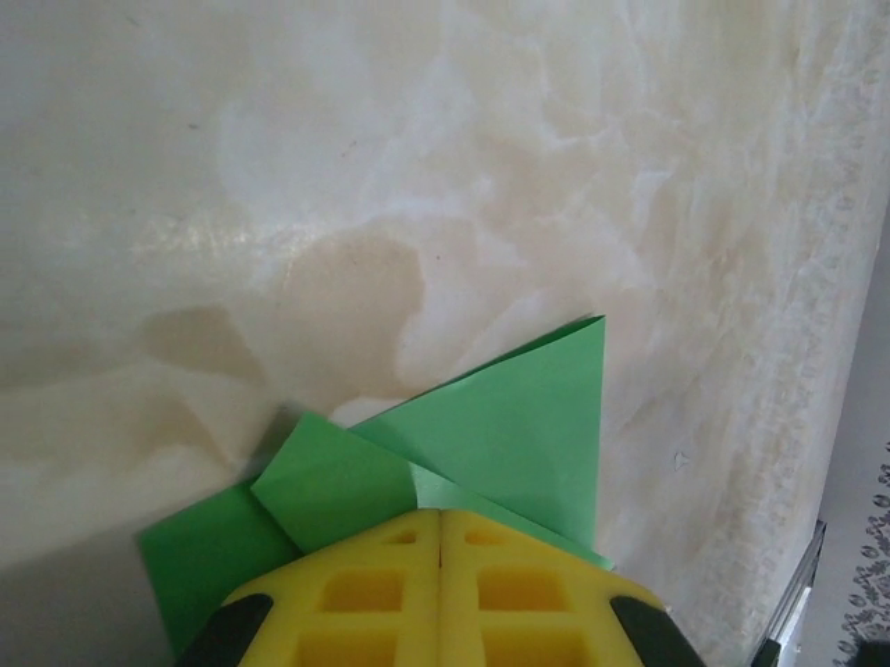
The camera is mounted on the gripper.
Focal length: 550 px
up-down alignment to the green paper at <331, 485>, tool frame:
2 cm up
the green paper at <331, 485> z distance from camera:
8 cm
